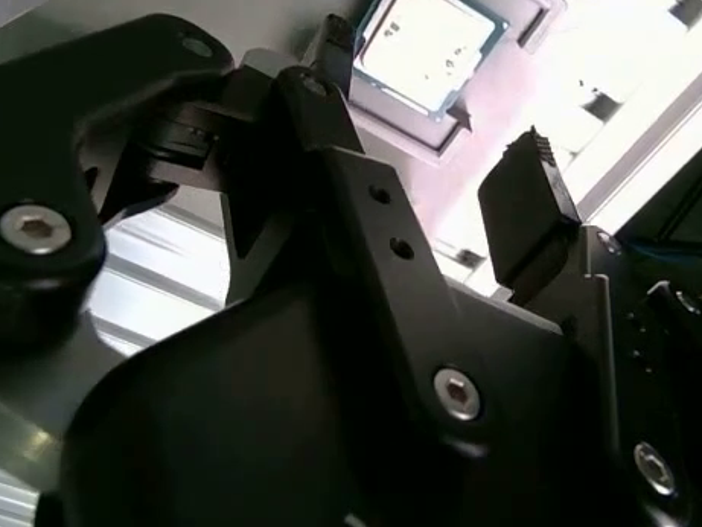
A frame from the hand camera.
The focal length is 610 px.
Tell which is farther away: the point at (x=631, y=5) or the point at (x=419, y=235). -> The point at (x=631, y=5)
Tell which is farther away: the point at (x=125, y=308) or the point at (x=156, y=98). -> The point at (x=125, y=308)
From the camera's point of view, is the point at (x=274, y=314) more than 7 inches away? Yes or no? -> No
Distance from camera to the point at (x=210, y=351): does it exceed 2 inches? Yes or no? -> Yes
What's the depth to the point at (x=379, y=213) (inches)? -> 3.5 inches
What is the direct line distance between the point at (x=631, y=5) and the point at (x=156, y=98) (inches)? -> 6.2 inches
Can you measure the point at (x=419, y=235) to the point at (x=210, y=351) (inches)? -> 1.4 inches
